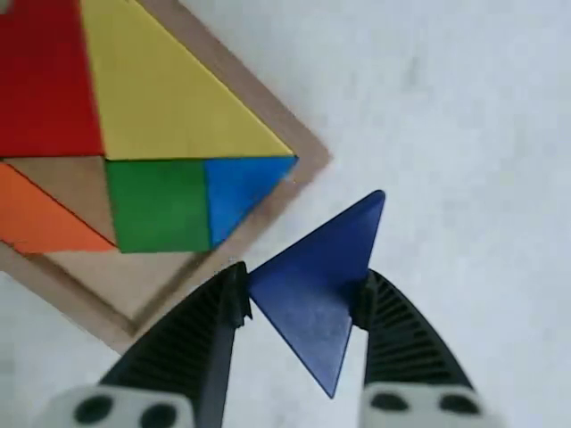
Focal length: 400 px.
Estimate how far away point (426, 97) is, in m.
0.169
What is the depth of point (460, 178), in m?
0.181
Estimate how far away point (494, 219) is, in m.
0.189
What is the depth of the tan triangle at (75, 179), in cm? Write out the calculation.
True size ≈ 2.2 cm
Opposite edges: (59, 201), (93, 156)
Size in pixels = sqrt((93 - 59)^2 + (201 - 156)^2) = 56 px
Distance from the camera = focal length * true size / size in pixels = 400 * 2.2 / 56 = 15.7 cm
